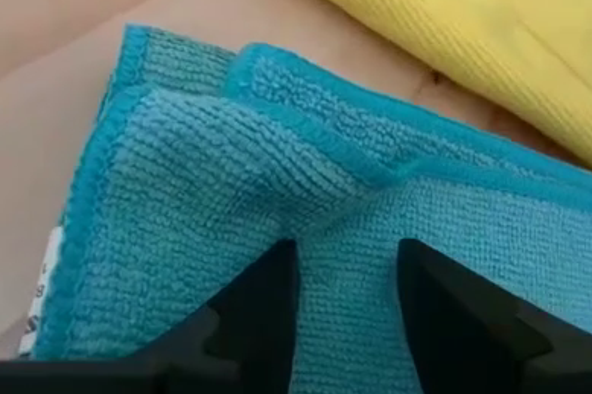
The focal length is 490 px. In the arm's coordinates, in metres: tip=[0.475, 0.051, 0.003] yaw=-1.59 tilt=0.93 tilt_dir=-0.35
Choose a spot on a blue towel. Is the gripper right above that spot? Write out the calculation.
Blue towel: pixel (338, 218)
Spot straight below the gripper: (342, 262)
Gap right in the picture ≈ -0.001 m
Gap up in the picture ≈ 0.010 m
Picture right, in the arm's axes = (cos(yaw), sin(yaw)) = (cos(-1.59), sin(-1.59)) = (-0.019, -1.000)
Picture up, in the arm's axes = (-sin(yaw), cos(yaw)) = (1.000, -0.019)
Move = gap right × picture right + gap up × picture up = -0.001 × (-0.019, -1.000) + 0.010 × (1.000, -0.019) = (0.010, 0.001) m
Target = tip + move = (0.475, 0.051) + (0.010, 0.001) = (0.485, 0.052) m
Length of the move = √(0.010² + 0.001²) = 0.010 m
Lined up (within 0.02 m)? 0.010 < 0.02, so yes
